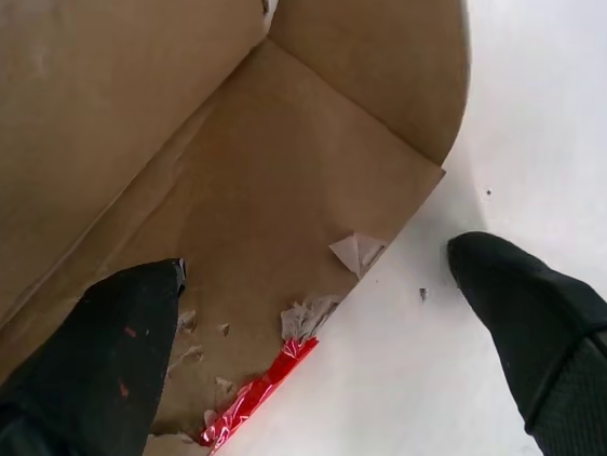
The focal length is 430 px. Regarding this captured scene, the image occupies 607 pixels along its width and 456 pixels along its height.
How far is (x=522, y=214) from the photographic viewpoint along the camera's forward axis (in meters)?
0.111

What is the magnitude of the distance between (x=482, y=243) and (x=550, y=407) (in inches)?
1.44

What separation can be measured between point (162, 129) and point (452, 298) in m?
0.081

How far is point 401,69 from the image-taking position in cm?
9.6

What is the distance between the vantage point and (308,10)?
0.099 meters

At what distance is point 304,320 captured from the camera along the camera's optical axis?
0.101 meters

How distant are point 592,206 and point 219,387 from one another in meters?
0.106

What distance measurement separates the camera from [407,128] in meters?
0.106

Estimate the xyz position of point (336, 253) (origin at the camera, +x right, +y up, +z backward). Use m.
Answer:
(0.008, -0.006, -0.103)

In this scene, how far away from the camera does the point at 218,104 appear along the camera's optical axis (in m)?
0.112

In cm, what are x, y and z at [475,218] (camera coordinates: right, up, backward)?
(4.6, 0.2, -11.2)

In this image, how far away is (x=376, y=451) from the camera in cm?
10.0

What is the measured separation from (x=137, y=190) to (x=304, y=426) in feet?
0.233

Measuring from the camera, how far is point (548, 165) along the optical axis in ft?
0.369

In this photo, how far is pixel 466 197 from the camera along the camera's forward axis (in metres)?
0.113

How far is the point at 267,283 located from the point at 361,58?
5.8 centimetres

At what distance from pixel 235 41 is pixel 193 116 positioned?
22 mm

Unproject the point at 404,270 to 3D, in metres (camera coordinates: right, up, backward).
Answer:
(0.026, -0.011, -0.110)
